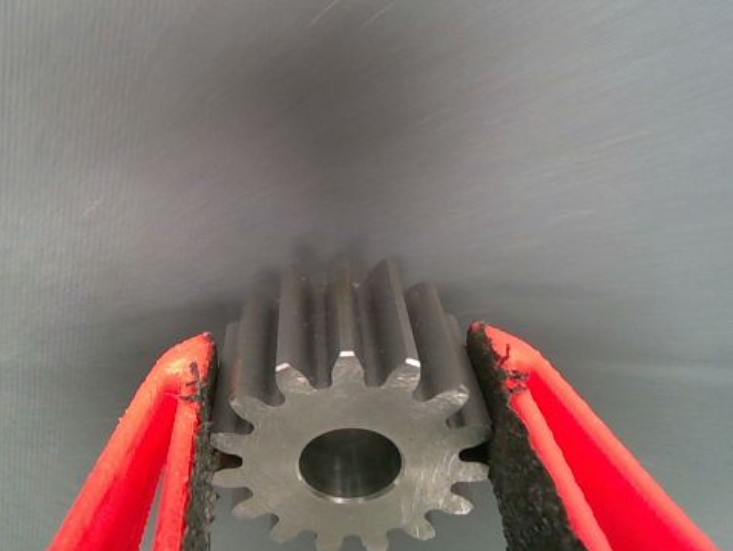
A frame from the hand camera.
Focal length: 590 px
sensor-to-small grey toothed steel gear seen at (348, 402) distance (centimeters):
7.8
object width the small grey toothed steel gear seen at (348, 402) (centimeters):
3.7
